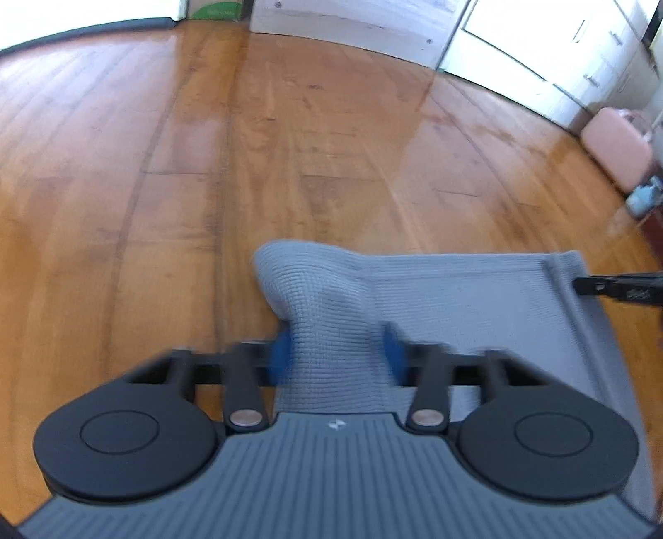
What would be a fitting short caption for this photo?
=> Gripper reaching for grey cloth on a wooden floor
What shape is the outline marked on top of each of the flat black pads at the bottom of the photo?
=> oval
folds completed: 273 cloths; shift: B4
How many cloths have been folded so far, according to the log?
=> 273 cloths
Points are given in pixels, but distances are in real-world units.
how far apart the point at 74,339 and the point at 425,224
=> 0.24 meters
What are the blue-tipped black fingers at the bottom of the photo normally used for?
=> gripping and picking things up
